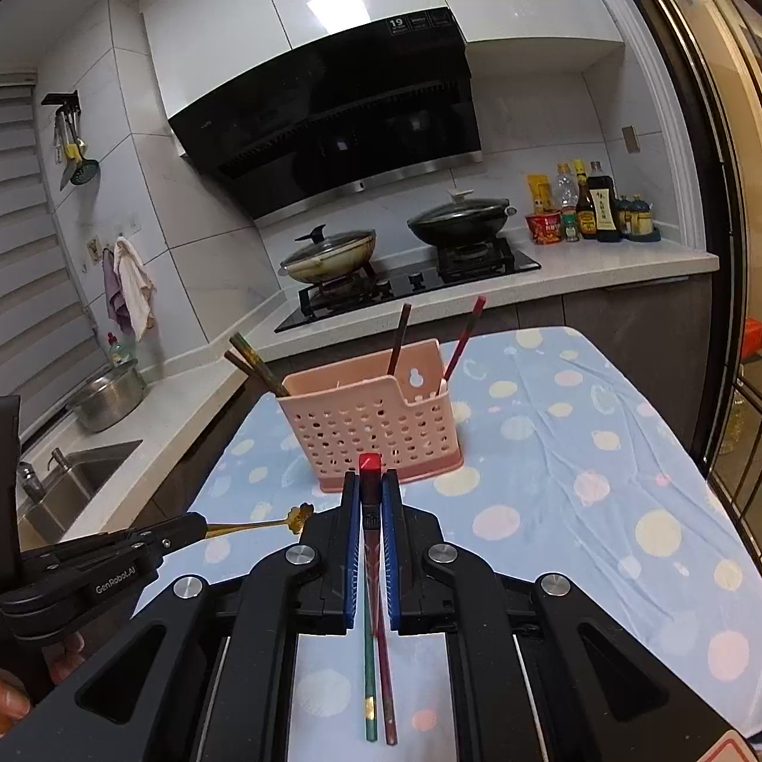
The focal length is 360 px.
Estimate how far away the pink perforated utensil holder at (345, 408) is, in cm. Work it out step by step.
Physical size ≈ 17.8 cm
Opposite edges: (298, 439), (450, 403)
Size in the image = √((450 - 298)² + (439 - 403)²) = 156 px
Depth = focal length × physical size / size in the image = 360 × 17.8 / 156 = 41.1 cm
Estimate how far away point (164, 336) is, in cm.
96.7
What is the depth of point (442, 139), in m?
0.983
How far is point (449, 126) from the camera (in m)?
0.929
